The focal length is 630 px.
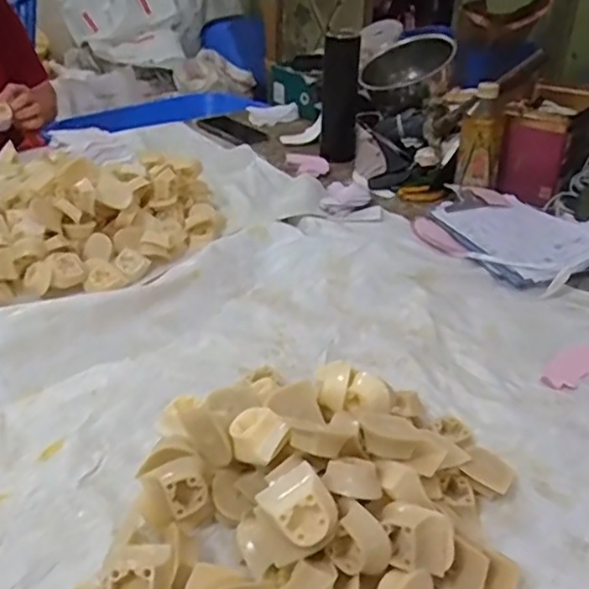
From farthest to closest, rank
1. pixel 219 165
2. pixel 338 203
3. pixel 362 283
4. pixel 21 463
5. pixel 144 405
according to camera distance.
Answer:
pixel 219 165 > pixel 338 203 > pixel 362 283 > pixel 144 405 > pixel 21 463

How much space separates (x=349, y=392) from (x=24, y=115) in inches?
34.49

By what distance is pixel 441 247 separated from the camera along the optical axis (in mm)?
865

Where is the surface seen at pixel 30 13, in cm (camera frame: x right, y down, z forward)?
(-93.8, -100.1, 222.4)

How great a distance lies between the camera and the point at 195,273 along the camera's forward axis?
0.741 meters

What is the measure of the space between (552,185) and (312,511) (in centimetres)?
75.9

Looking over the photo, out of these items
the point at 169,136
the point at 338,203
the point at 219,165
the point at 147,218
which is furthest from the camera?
the point at 169,136

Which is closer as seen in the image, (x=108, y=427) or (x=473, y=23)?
(x=108, y=427)

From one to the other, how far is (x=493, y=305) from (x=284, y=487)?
419 mm

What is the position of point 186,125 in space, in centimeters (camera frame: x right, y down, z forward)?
(-22.5, -35.3, 130.7)

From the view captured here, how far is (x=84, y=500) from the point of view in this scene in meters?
0.494

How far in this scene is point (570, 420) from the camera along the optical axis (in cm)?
58.1

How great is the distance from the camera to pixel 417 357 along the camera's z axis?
64.7 cm

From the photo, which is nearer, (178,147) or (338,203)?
(338,203)

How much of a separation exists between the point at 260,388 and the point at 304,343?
15.1cm

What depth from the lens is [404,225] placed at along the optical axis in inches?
36.45

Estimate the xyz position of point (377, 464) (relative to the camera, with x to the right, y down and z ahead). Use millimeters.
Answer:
(60, 123, 453)

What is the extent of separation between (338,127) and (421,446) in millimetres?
770

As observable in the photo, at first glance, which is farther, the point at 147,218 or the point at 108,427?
the point at 147,218

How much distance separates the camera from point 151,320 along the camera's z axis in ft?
2.223

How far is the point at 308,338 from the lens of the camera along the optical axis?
0.686m

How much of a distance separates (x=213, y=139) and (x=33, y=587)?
0.968 meters

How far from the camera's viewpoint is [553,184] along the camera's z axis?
0.971 metres
